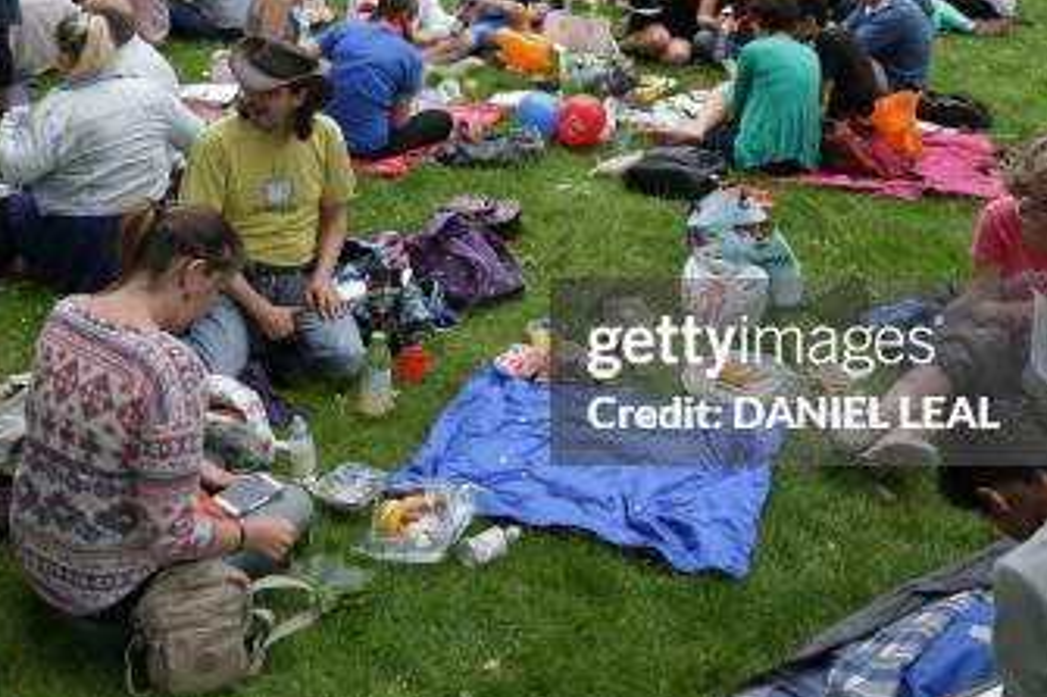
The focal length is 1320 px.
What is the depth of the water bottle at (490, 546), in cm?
504.7
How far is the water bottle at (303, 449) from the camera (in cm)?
549.0
